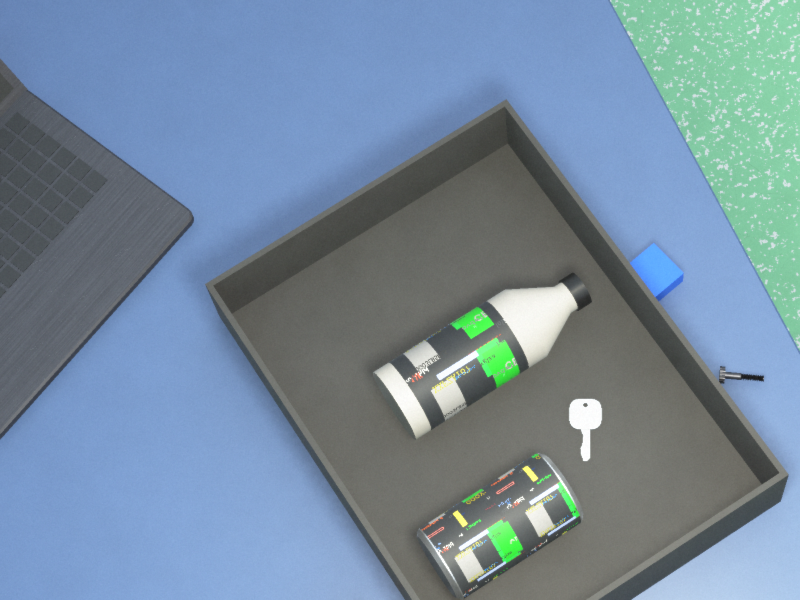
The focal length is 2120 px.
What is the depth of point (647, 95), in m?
1.872
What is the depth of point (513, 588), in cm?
171.6
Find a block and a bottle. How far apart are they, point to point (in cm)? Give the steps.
Block: at (657, 271), depth ≈ 179.1 cm
Bottle: at (477, 353), depth ≈ 172.5 cm
Difference across the image ≈ 16.9 cm
Depth difference = 179.1 - 172.5 = 6.6 cm
Total distance = √(difference across the image² + depth difference²) = √(16.9² + 6.6²) = 18.1 cm
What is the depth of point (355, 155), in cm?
187.5
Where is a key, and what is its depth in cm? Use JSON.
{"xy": [585, 421], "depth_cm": 176.0}
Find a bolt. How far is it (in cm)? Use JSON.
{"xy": [737, 376], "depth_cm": 175.9}
